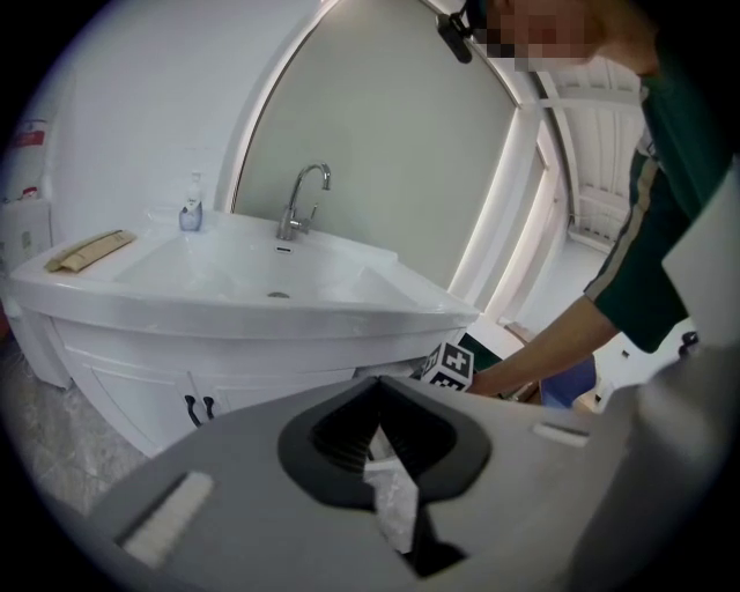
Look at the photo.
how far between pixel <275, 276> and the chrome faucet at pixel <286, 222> Roughly 6.9 inches in a straight line.
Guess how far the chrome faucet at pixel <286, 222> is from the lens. Close to 19.3 inches.
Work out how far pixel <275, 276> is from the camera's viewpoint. Estimated at 19.3 inches.
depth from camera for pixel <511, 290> It's 72.4 inches away.
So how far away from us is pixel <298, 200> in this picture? Somewhere near 25.2 inches.
